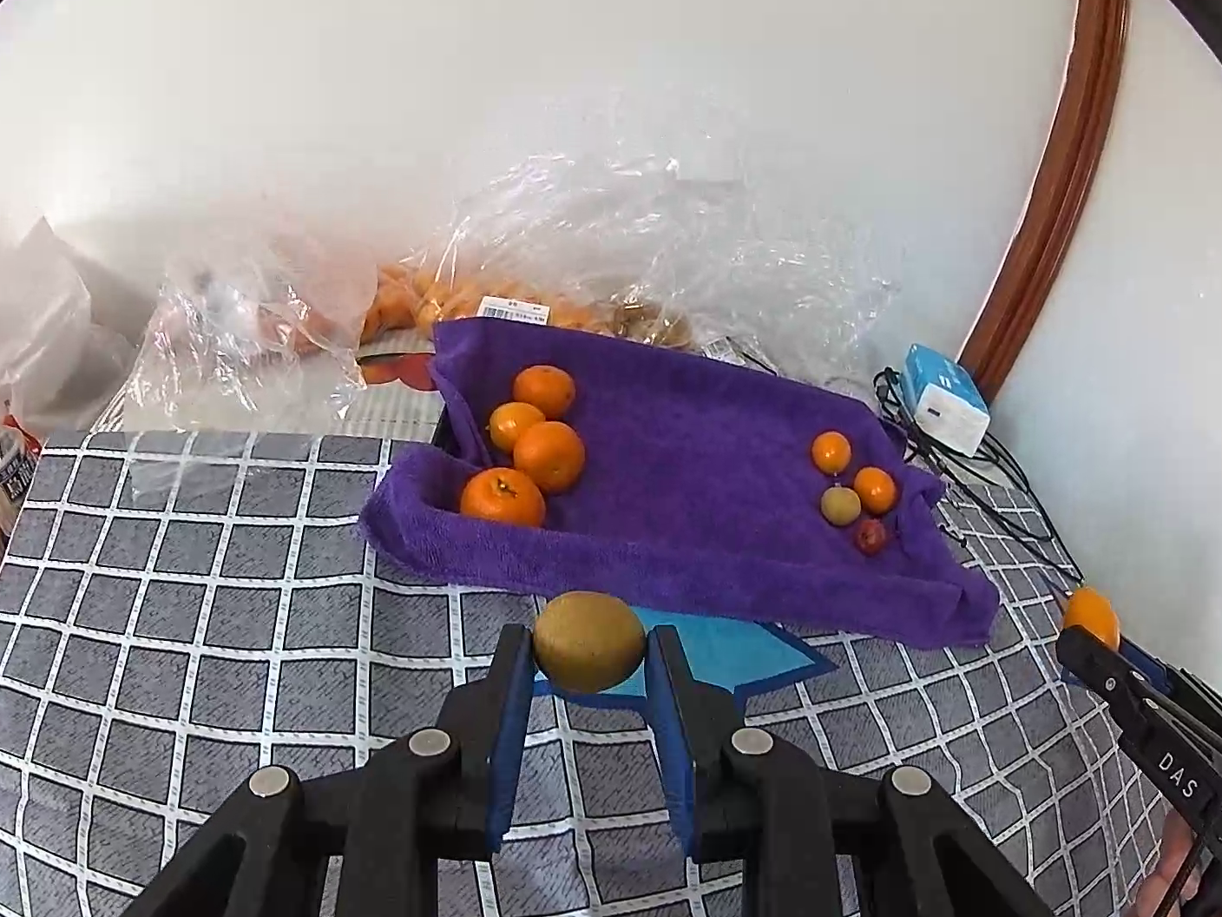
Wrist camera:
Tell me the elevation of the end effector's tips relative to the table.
about 9.5 centimeters

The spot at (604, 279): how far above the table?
about 5.1 centimeters

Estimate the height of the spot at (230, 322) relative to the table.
about 5.1 centimeters

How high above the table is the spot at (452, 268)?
about 5.2 centimeters

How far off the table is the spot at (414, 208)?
about 8.4 centimeters

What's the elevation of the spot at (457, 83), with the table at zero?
about 20.5 centimeters

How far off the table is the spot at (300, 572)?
about 0.0 centimeters

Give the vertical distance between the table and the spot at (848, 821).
about 14.3 centimeters

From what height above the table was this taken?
about 20.9 centimeters

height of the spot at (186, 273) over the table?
about 7.6 centimeters

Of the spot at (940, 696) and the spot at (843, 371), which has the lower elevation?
the spot at (940, 696)

